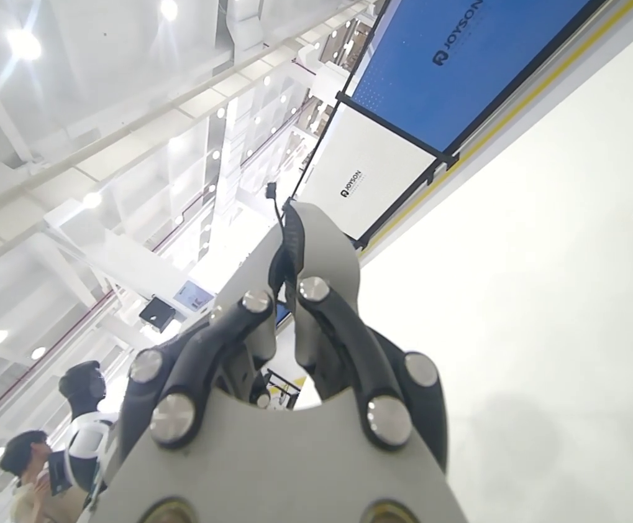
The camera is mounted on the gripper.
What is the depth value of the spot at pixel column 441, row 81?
About 1.89m.
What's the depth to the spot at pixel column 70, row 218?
About 5.10m.
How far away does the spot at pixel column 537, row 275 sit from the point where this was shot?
About 0.24m.
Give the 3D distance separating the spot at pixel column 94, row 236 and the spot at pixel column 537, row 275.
About 7.40m.
